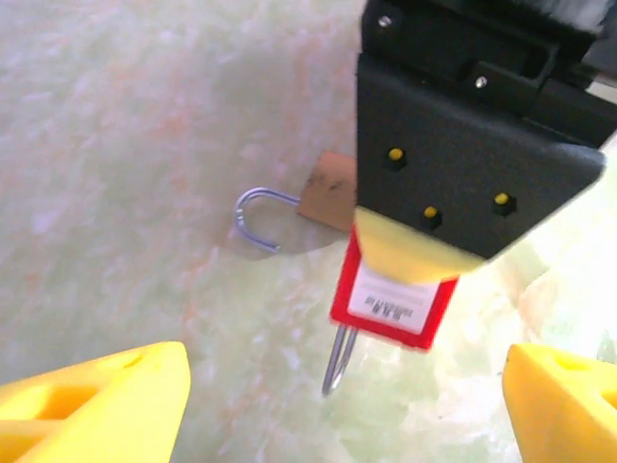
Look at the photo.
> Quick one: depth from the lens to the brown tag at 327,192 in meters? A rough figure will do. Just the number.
0.27
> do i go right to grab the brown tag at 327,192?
No.
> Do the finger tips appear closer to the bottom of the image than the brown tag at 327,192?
Yes.
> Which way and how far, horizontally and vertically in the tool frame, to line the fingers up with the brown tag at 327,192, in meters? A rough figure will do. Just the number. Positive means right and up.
[-0.01, -0.05]
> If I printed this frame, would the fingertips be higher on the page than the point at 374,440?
Yes.
